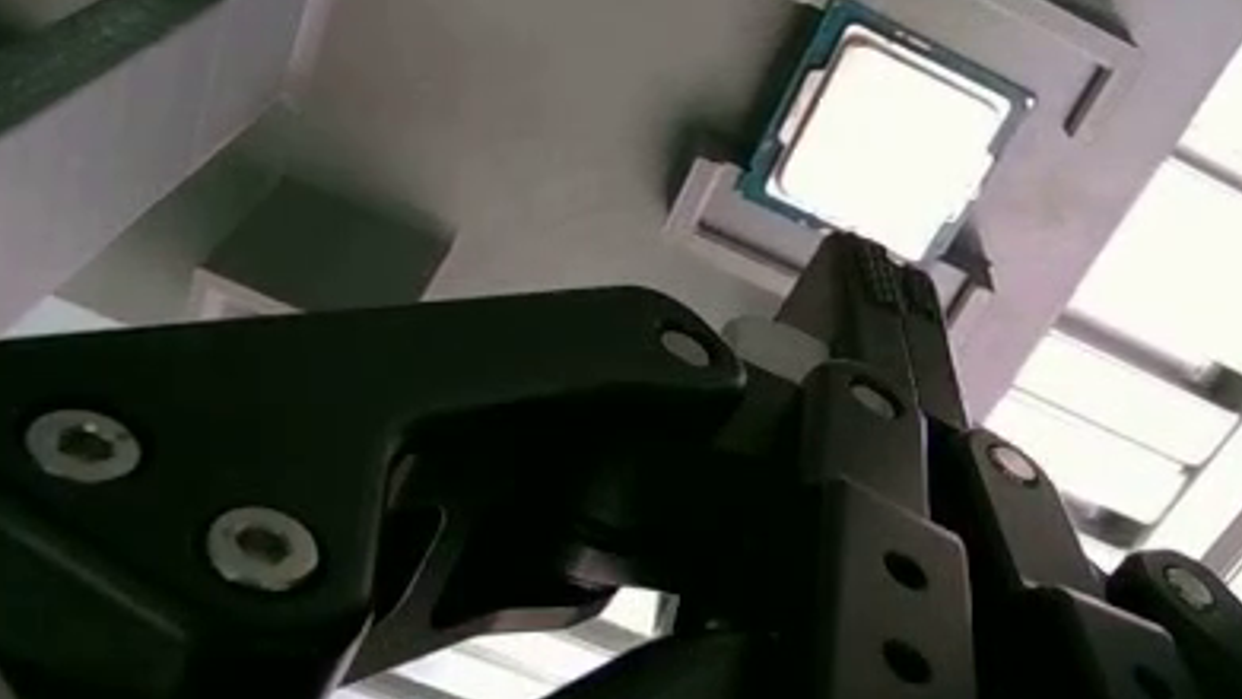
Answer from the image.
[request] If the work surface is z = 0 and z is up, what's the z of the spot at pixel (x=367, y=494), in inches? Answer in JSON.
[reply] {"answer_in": 5.8}
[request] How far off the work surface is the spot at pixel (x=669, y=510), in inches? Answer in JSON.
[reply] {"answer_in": 4.9}
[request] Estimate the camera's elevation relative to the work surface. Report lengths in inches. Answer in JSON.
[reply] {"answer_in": 8.4}
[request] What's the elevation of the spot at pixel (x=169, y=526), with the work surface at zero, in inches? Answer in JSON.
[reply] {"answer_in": 6.2}
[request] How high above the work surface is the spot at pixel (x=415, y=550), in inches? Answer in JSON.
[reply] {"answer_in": 5.4}
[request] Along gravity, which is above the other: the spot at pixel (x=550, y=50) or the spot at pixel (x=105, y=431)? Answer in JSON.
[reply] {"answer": "spot at pixel (x=105, y=431)"}
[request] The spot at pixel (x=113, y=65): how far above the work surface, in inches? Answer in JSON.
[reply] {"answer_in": 2.8}
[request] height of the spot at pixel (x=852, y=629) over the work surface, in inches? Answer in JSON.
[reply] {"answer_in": 5.9}
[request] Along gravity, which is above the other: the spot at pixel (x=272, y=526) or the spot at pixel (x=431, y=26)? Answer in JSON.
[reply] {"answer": "spot at pixel (x=272, y=526)"}
